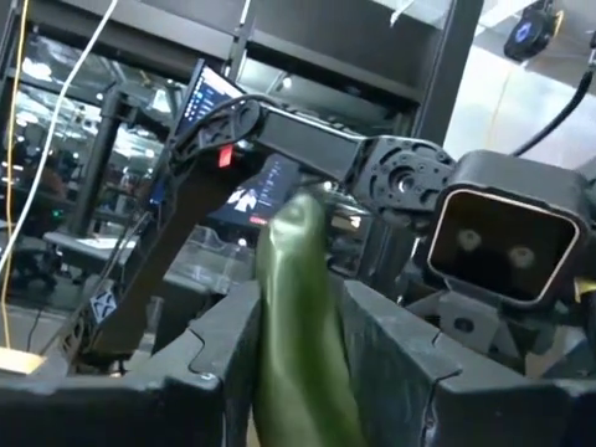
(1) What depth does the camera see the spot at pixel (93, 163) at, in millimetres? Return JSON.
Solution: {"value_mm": 1003}
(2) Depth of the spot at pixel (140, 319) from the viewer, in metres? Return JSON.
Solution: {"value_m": 0.485}
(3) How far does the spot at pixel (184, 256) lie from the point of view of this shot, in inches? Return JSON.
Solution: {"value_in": 39.4}
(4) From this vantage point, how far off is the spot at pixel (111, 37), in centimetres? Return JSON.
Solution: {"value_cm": 292.5}
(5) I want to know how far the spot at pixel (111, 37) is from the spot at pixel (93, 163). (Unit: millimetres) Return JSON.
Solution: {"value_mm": 2453}
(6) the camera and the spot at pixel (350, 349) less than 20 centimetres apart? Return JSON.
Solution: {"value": true}
